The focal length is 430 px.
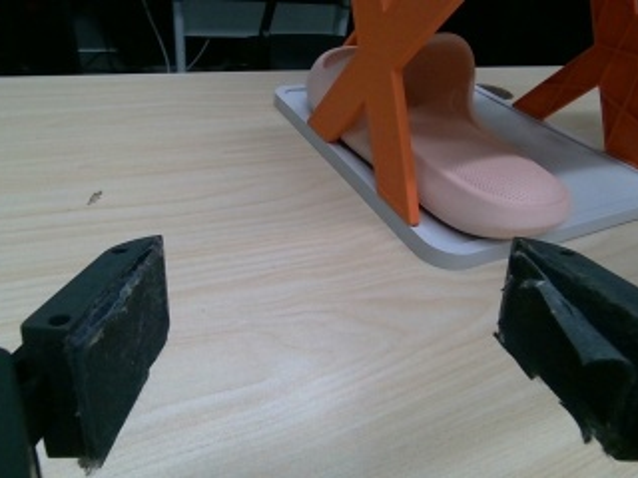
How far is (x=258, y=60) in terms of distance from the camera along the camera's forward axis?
1.136 meters

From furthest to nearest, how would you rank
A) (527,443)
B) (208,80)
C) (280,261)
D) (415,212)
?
(208,80) > (415,212) > (280,261) > (527,443)

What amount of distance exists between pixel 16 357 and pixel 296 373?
0.132 metres

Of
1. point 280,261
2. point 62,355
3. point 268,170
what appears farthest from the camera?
point 268,170

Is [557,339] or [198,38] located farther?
[198,38]

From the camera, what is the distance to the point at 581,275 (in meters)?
0.079

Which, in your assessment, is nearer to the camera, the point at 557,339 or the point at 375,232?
the point at 557,339

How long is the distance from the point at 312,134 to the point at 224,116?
3.33 inches

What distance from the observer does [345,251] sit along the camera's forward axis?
0.827 ft

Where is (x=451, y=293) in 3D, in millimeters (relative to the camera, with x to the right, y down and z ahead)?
(71, 30, 236)

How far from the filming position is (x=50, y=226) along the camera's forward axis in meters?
0.235

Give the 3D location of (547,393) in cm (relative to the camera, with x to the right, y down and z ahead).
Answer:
(10.1, 6.8, 19.5)

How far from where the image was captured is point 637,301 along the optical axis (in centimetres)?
7.1

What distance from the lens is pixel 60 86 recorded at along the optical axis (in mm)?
384

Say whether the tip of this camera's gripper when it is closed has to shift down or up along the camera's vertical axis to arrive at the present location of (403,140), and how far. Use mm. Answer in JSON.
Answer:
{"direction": "up", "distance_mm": 65}

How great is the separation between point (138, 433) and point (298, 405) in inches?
2.39

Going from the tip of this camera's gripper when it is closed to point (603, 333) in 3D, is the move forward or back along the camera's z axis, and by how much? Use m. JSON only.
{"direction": "back", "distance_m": 0.042}

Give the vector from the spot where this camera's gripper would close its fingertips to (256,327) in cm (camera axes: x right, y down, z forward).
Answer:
(-3.4, 3.4, 8.7)

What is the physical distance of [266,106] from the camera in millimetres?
402

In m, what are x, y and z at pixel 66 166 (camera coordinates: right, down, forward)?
(-0.171, -0.049, 0.284)

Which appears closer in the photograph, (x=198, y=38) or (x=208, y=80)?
(x=208, y=80)

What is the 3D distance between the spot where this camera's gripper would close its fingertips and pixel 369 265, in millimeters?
134

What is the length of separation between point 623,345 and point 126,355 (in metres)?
0.082

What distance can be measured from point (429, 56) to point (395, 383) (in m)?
0.241

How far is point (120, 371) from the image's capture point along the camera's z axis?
7.4 centimetres

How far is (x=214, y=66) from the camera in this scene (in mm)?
1991

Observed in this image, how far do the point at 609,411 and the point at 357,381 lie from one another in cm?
12.6
